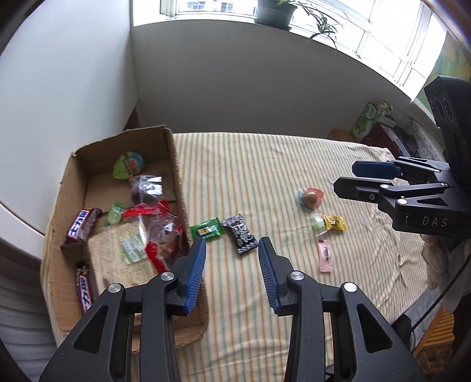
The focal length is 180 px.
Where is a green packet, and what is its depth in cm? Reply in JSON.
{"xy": [208, 230], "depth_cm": 21.8}
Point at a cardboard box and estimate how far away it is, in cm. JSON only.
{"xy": [89, 184], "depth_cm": 22.3}
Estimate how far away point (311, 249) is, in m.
0.224
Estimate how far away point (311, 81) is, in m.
0.592
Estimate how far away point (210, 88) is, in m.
0.602
